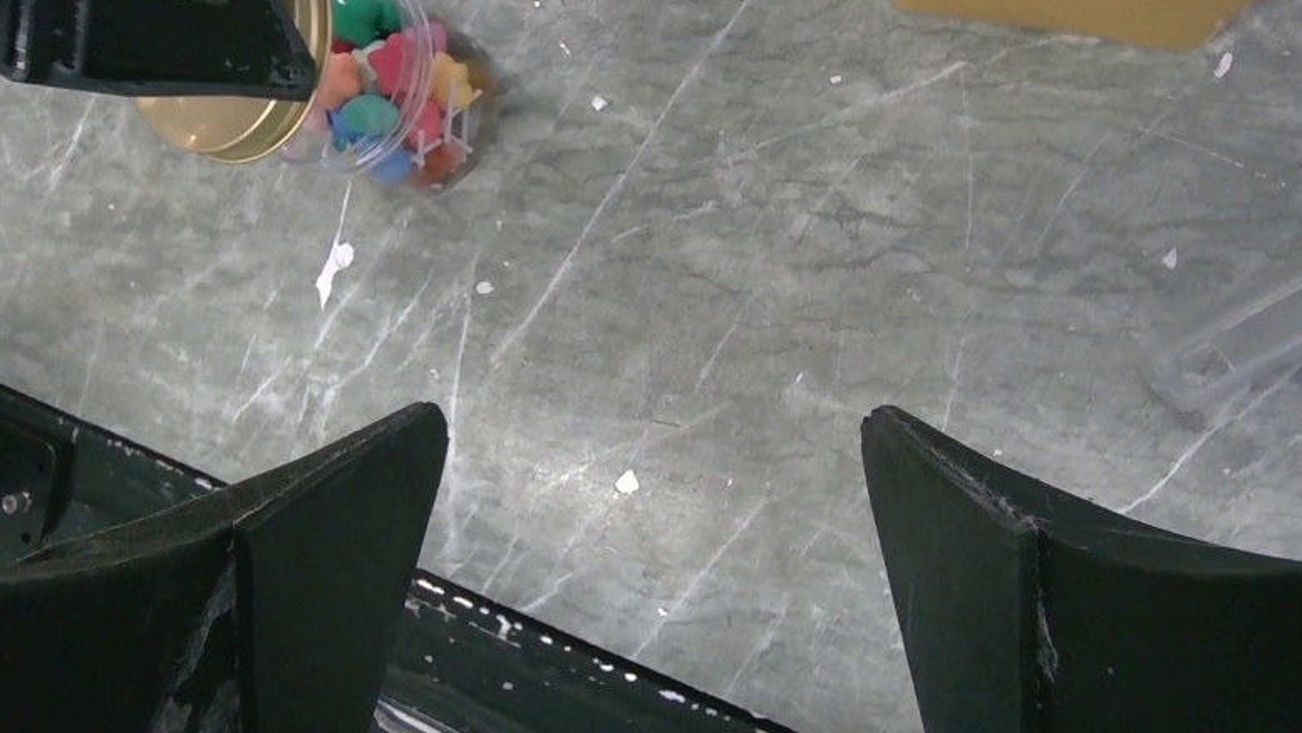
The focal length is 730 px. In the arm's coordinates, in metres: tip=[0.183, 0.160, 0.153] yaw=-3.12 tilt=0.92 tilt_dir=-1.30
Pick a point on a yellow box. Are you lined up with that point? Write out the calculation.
Yellow box: at (1153, 10)
Going straight down, the gripper lands at: (783, 378)
Offset right in the picture ≈ 0.123 m
Offset up in the picture ≈ 0.117 m
Picture right, in the arm's axes = (cos(yaw), sin(yaw)) = (cos(-3.12), sin(-3.12)) = (-1.000, -0.022)
Picture up, in the arm's axes = (-sin(yaw), cos(yaw)) = (0.022, -1.000)
Move = offset right * picture right + offset up * picture up = 0.123 * (-1.000, -0.022) + 0.117 * (0.022, -1.000) = (-0.120, -0.120) m
Goal = tip + move = (0.183, 0.160) + (-0.120, -0.120) = (0.063, 0.040) m
Distance to move = sqrt((-0.120)^2 + (-0.120)^2) = 0.170 m
Lined up (within 0.02 m)? 0.170 >= 0.02, so no
